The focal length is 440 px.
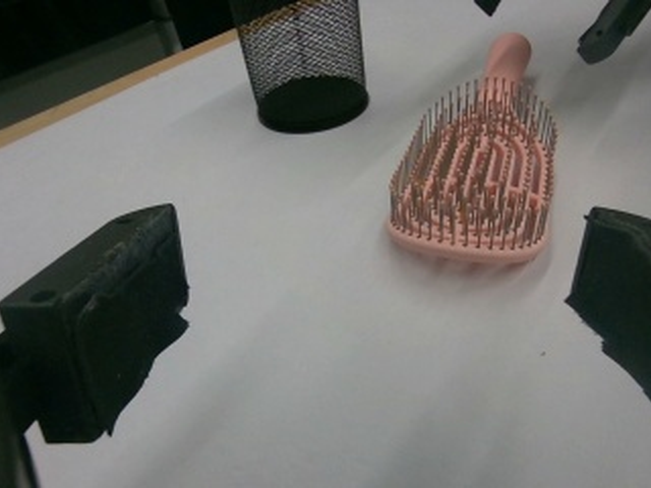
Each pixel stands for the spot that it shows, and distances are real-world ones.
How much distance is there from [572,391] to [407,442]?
2.29 inches

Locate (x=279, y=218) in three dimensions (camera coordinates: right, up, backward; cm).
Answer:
(-2.4, 1.4, -23.7)

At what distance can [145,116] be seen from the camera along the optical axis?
366 mm

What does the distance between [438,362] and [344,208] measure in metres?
0.10

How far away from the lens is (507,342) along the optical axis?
16.1 centimetres

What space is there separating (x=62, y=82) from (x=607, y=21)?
5.701ft

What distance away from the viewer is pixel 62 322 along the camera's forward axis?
0.207 ft

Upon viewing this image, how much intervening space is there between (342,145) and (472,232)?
0.403 feet

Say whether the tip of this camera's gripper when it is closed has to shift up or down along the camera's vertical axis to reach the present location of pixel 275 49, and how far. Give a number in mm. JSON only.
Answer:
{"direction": "up", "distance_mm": 120}

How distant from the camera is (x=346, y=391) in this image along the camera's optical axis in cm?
15.6

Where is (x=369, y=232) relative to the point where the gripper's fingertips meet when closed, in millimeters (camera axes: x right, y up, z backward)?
(6, 8, -107)

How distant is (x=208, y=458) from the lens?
0.15 m

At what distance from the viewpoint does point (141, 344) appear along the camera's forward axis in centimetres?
8.0

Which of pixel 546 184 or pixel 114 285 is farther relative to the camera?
pixel 546 184

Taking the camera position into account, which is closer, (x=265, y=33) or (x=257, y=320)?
(x=257, y=320)

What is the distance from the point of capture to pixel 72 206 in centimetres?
27.9

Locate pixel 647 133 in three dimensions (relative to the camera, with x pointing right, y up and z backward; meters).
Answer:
(0.188, 0.065, -0.246)

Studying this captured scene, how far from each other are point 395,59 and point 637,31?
0.20 metres

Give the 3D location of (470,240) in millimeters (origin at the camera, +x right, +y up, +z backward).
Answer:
(63, 1, -187)

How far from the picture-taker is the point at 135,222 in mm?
88

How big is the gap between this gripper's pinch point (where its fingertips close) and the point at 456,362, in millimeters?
70

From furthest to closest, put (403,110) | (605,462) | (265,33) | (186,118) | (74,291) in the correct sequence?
(186,118)
(403,110)
(265,33)
(605,462)
(74,291)

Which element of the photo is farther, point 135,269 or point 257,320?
point 257,320

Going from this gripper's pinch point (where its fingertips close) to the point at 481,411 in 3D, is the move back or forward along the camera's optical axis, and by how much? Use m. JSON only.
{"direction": "forward", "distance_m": 0.032}

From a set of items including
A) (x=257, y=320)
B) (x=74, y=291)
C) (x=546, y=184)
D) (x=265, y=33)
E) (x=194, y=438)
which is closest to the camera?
(x=74, y=291)

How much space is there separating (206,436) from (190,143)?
0.733ft

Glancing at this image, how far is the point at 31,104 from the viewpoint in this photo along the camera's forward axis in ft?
4.91
